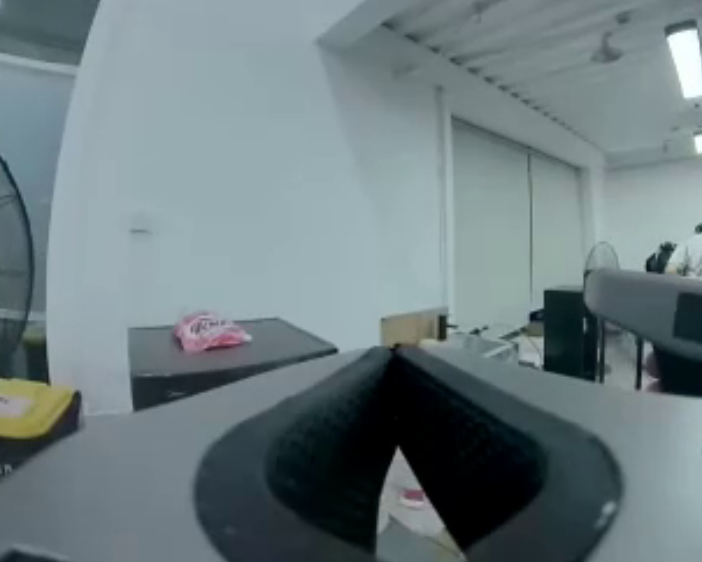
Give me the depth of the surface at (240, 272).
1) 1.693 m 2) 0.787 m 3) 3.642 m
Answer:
1)
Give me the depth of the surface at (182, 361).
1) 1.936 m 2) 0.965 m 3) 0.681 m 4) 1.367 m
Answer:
2)
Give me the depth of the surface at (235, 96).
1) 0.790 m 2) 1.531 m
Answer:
2)
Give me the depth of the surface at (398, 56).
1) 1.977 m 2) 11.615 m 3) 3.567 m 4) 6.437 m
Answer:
1)
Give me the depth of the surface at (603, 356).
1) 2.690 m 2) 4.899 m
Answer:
1)
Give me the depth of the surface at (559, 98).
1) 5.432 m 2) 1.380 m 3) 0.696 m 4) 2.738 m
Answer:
4)
